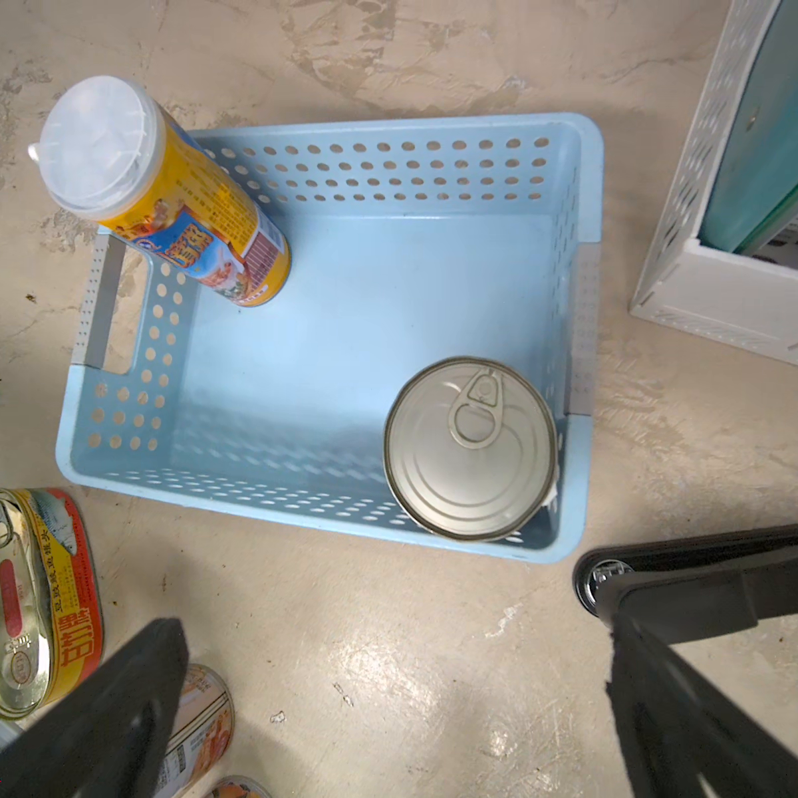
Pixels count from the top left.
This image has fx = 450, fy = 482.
Find the offset of the basket at pixel column 439, row 220 from the fingertip point, expressed in the gripper frame. (in inches) Answer in JSON. Count right and down and forward as positive. -> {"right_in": 1.2, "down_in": -1.9, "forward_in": 11.3}
Find the offset of the yellow can at pixel column 129, row 173 from the fingertip point, expressed in the gripper frame. (in inches) Answer in JSON. Count right and down and forward as positive. -> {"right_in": -5.0, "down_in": -3.2, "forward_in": 6.6}
